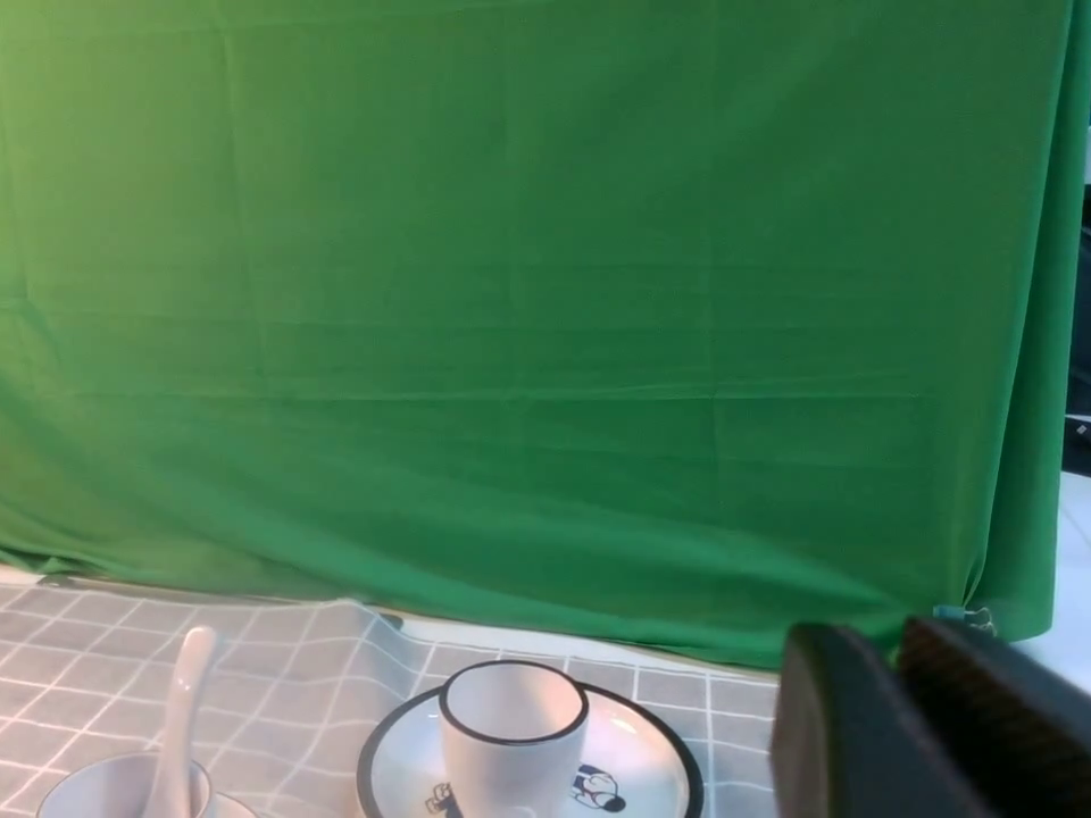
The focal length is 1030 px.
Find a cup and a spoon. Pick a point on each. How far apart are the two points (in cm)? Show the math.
Cup: at (514, 702), depth ≈ 54.9 cm
Spoon: at (186, 702), depth ≈ 46.1 cm
Difference in the image plane ≈ 14.9 cm
Depth difference = 54.9 - 46.1 = 8.8 cm
Straight-line distance = √(difference in the image plane² + depth difference²) = √(14.9² + 8.8²) = 17.3 cm
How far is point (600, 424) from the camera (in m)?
0.703
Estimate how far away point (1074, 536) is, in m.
0.929
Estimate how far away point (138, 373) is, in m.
0.779
